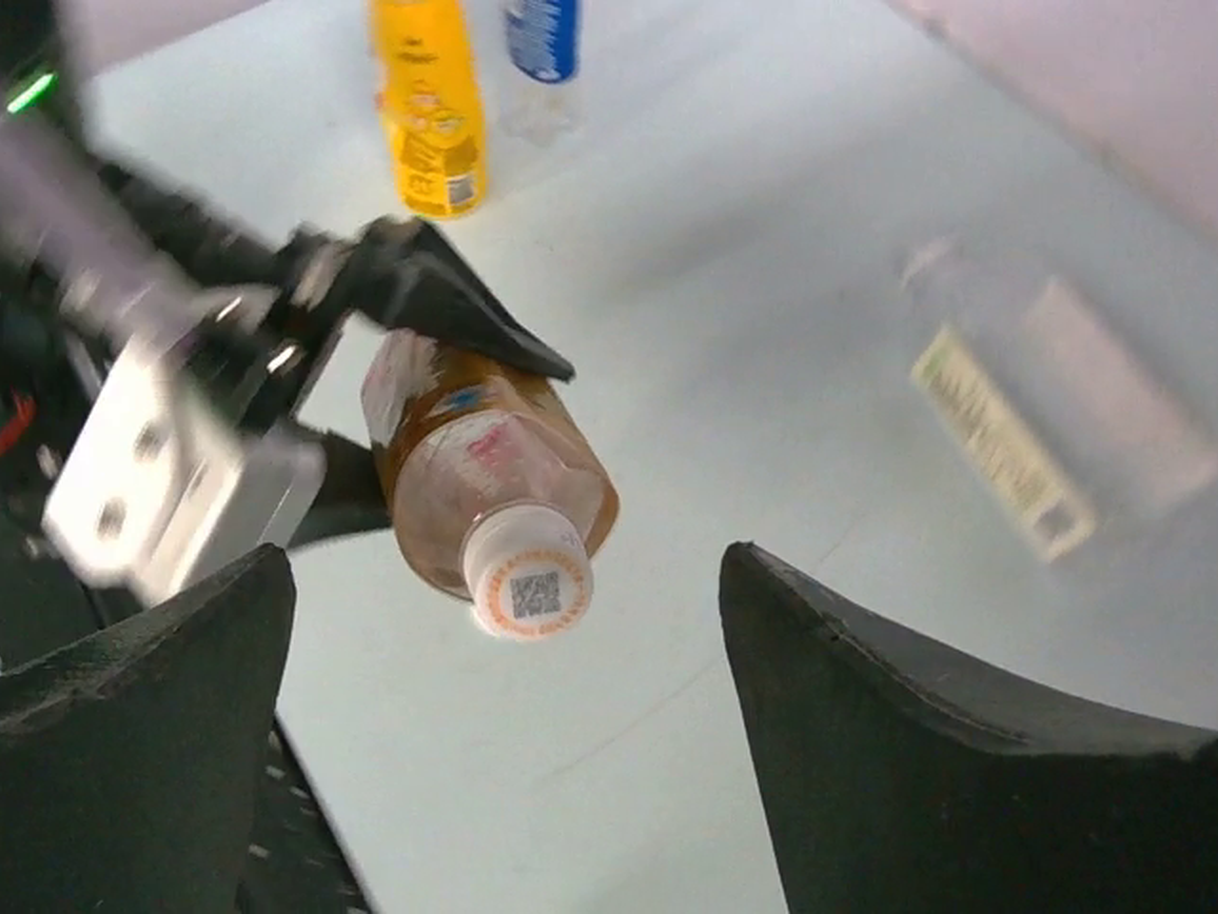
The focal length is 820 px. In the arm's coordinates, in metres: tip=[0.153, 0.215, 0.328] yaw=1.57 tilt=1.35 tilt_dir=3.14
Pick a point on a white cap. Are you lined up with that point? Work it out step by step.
White cap: pixel (526, 562)
Spot straight below the gripper: (506, 636)
Gap right in the image ~ 0.005 m
Gap up in the image ~ 0.015 m
Image right, in the arm's axes = (cos(yaw), sin(yaw)) = (cos(1.57), sin(1.57)) = (0.001, 1.000)
Image up, in the arm's axes = (-sin(yaw), cos(yaw)) = (-1.000, 0.001)
Move = gap right * image right + gap up * image up = 0.005 * (0.001, 1.000) + 0.015 * (-1.000, 0.001) = (-0.015, 0.005) m
Goal = tip + move = (0.153, 0.215) + (-0.015, 0.005) = (0.138, 0.220) m
Length of the move = sqrt((-0.015)**2 + 0.005**2) = 0.016 m
Lined up (within 0.02 m)? 0.016 < 0.02, so yes
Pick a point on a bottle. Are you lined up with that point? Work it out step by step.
Bottle: pixel (431, 105)
Spot straight below the gripper: (506, 636)
Gap right in the image ~ -0.045 m
Gap up in the image ~ 0.369 m
Image right, in the arm's axes = (cos(yaw), sin(yaw)) = (cos(1.57), sin(1.57)) = (0.001, 1.000)
Image up, in the arm's axes = (-sin(yaw), cos(yaw)) = (-1.000, 0.001)
Move = gap right * image right + gap up * image up = -0.045 * (0.001, 1.000) + 0.369 * (-1.000, 0.001) = (-0.369, -0.045) m
Goal = tip + move = (0.153, 0.215) + (-0.369, -0.045) = (-0.216, 0.170) m
Length of the move = sqrt((-0.369)**2 + (-0.045)**2) = 0.372 m
Lined up (within 0.02 m)? 0.372 >= 0.02, so no
